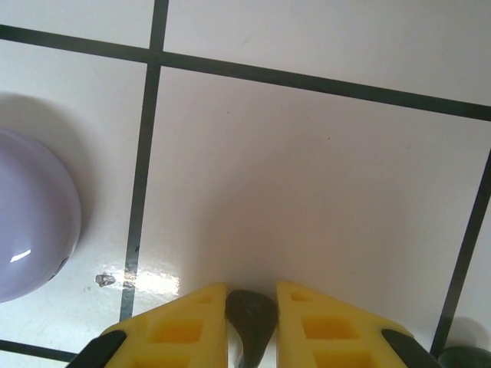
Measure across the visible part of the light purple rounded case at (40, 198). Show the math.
Actual size: about 4.1 cm
Edges: (40, 142), (40, 286)
Size in the image = 286 - 142 = 144 px
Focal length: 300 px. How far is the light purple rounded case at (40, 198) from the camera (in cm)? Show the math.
Depth = focal length * actual size / size in the image = 300 * 4.1 / 144 = 8.5 cm
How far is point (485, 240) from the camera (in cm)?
8.9
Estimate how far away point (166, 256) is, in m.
0.094
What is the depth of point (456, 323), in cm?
9.3
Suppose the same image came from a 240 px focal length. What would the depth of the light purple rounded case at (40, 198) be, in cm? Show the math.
Depth = focal length * actual size / size in the image = 240 * 4.1 / 144 = 6.8 cm
